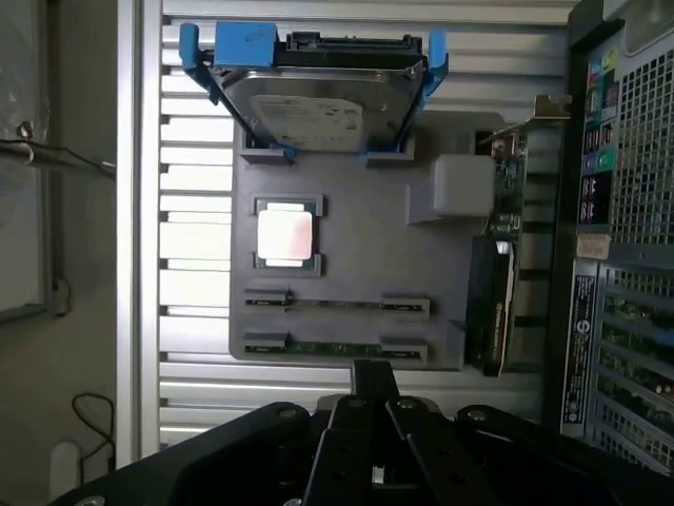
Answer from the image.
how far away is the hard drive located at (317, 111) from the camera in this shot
about 229 millimetres

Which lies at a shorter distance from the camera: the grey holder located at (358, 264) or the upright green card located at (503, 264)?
the upright green card

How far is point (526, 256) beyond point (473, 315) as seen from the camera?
about 45 millimetres

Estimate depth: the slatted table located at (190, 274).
about 349 millimetres

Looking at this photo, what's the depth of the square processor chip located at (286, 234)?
about 321 millimetres

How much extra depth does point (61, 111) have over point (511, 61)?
about 845 millimetres

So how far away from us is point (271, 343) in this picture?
about 320 millimetres

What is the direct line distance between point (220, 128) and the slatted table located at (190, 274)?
about 125 millimetres

